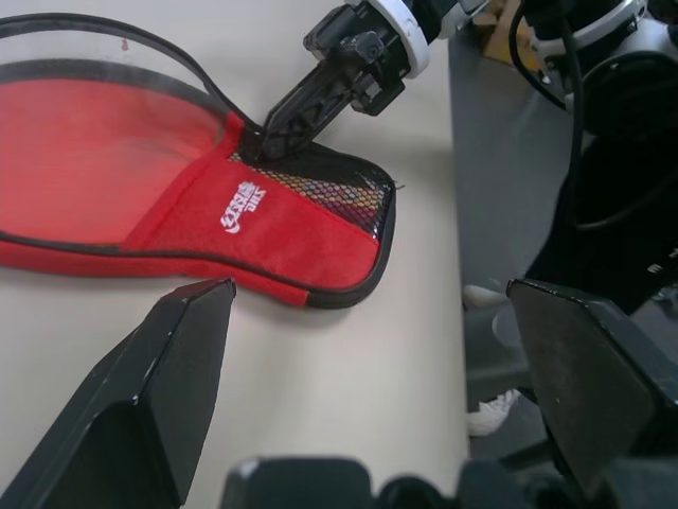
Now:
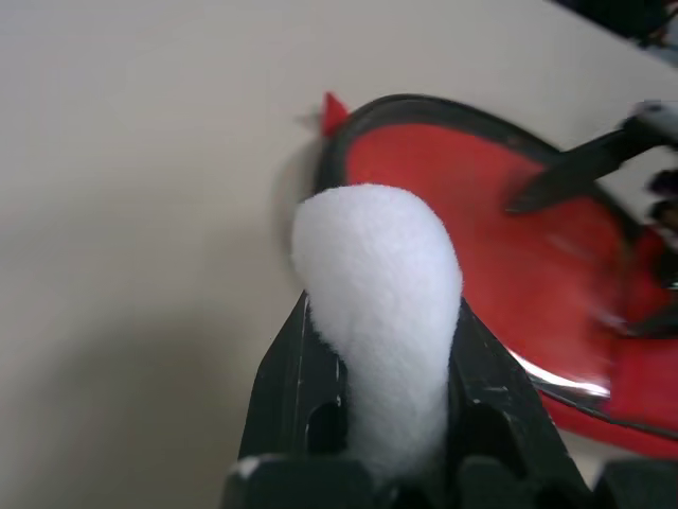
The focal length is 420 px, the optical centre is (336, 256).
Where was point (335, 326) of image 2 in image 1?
out of view
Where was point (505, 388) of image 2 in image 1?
on the gripper
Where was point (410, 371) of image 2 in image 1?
out of view
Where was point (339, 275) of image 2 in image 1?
out of view
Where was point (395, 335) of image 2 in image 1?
out of view
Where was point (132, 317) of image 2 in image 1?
out of view
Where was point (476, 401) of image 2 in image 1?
on the gripper
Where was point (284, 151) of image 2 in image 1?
out of view
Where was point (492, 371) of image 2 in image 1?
on the gripper
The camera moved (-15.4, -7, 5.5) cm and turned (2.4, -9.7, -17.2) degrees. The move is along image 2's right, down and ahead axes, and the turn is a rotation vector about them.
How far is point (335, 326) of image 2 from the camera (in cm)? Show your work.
Same point in image 1: out of view, so can't triangulate
Estimated depth ≈ 6.7 cm
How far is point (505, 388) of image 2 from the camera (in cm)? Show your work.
Same point in image 1: it moves with the camera, so can't triangulate
Estimated depth ≈ 6.2 cm
